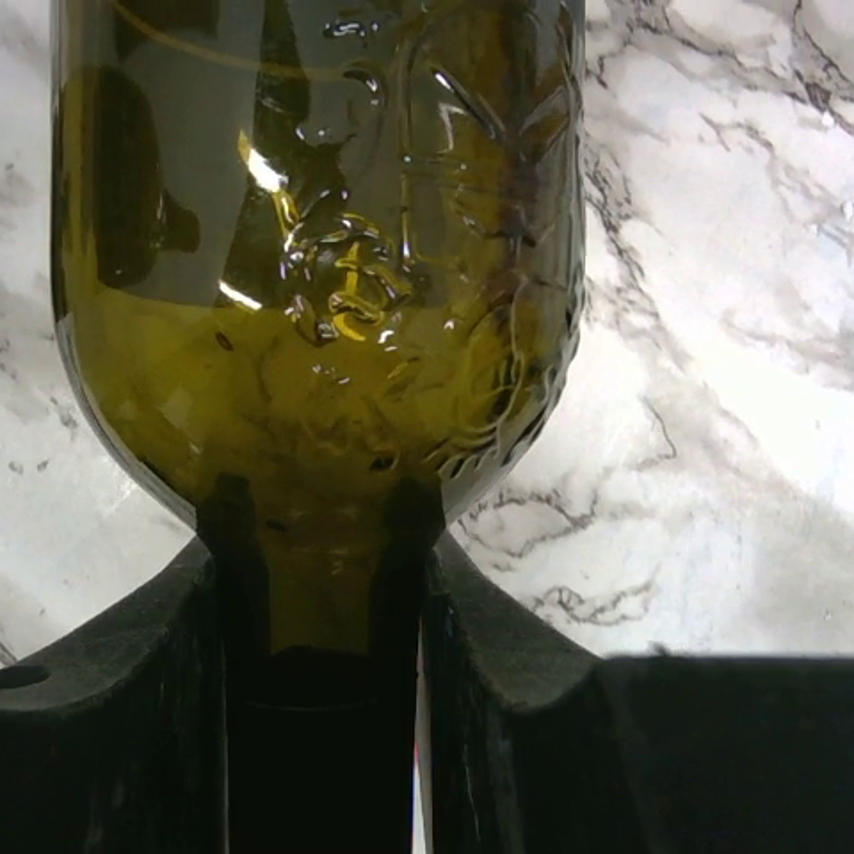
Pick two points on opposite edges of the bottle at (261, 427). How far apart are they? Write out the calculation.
Actual size ≈ 6.3 cm
Edge pixels: (96, 427), (539, 427)
Size in the image = 539 − 96 = 443 px
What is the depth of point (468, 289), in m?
0.098
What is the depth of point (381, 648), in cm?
11.6
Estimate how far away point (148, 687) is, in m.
0.078
